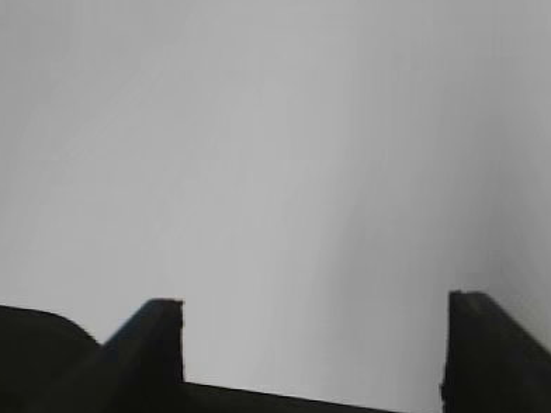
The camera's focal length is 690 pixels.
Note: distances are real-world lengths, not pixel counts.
For the log: distance between the spot at pixel [446, 56] and the spot at pixel [183, 298]?
Answer:
Roughly 0.189 meters.
Using depth, how far is the spot at pixel [541, 387] from the spot at pixel [121, 23]?
Answer:
Roughly 0.353 meters.
How far is the spot at pixel [256, 100] from the spot at pixel [117, 371]?
Answer:
Roughly 0.292 meters.
The spot at pixel [541, 387] vs the spot at pixel [256, 100], which is nearer the lens?
Answer:
The spot at pixel [541, 387].
Compute the depth of the spot at pixel [428, 73] in camera coordinates.
Answer:
Roughly 0.366 meters.
Give me the range from the camera to the spot at pixel [446, 56].
Answer:
Roughly 0.367 meters.
Is the spot at pixel [183, 298] less than 0.2 meters away from where the picture was taken?
Answer:
No.
i need the depth for the spot at pixel [117, 371]
Answer:
Roughly 0.093 meters.
